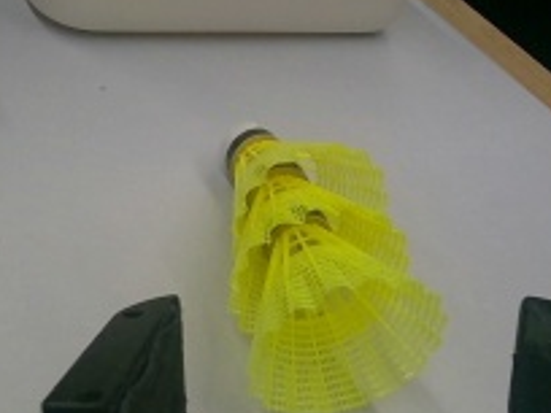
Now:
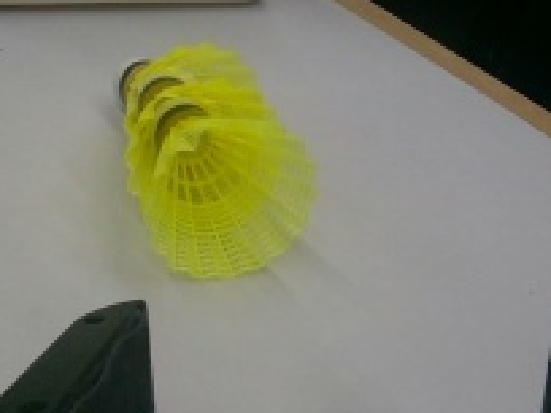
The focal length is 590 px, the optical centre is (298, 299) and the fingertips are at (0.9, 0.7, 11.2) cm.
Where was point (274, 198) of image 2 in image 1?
[388, 329]
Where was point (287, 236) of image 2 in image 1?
[397, 376]
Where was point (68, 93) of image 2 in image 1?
[171, 148]
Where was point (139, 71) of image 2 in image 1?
[251, 143]
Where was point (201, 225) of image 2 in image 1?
[302, 347]
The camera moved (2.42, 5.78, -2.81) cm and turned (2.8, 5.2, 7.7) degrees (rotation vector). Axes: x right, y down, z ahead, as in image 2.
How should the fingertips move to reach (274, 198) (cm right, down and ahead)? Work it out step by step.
In image 1: (388, 329)
Lens distortion: small
Without the rotation = (388, 329) rotated by (-2.8, -5.2, -7.7) degrees = (339, 349)
Disparity in y = 349 − 198 = 151 px
Pixels from centre = 349 − 299 = 50 px
Depth = (focal length × move down − pixels from centre × move ahead) / disparity = (590 × 5.78 − 50 × (-2.81)) / 151 = (3410.2 − (-140.5)) / 151 = 3550.7 / 151 = 23.5 cm
Right of the camera = (x − centre x) × depth / focal length = (274 − 298) × 23.5 / 590 = -1.0 cm
Down from the camera = (y − centre y) × depth / focal length = (198 − 299) × 23.5 / 590 = -4.0 cm
From the fingertips = (right, down, depth) − fingertips = (-1.0, -4.0, 23.5) − (0.9, 0.7, 11.2) = (-1.9, -4.7, 12.3) cm
Would the fingertips close on that exact spot? no
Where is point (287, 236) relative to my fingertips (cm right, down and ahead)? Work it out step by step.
In image 1: (397, 376)
Lens distortion: small
Without the rotation = (397, 376) rotated by (-2.8, -5.2, -7.7) degrees = (355, 394)
Disparity in y = 394 − 236 = 158 px
Pixels from centre = 394 − 299 = 95 px
Depth = (focal length × move down − pixels from centre × move ahead) / disparity = (590 × 5.78 − 95 × (-2.81)) / 158 = (3410.2 − (-266.95)) / 158 = 3677.15 / 158 = 23.3 cm
Right of the camera = (x − centre x) × depth / focal length = (287 − 298) × 23.3 / 590 = -0.4 cm
Down from the camera = (y − centre y) × depth / focal length = (236 − 299) × 23.3 / 590 = -2.5 cm
From the fingertips = (right, down, depth) − fingertips = (-0.4, -2.5, 23.3) − (0.9, 0.7, 11.2) = (-1.3, -3.2, 12.1) cm
Would the fingertips close on that exact spot? no
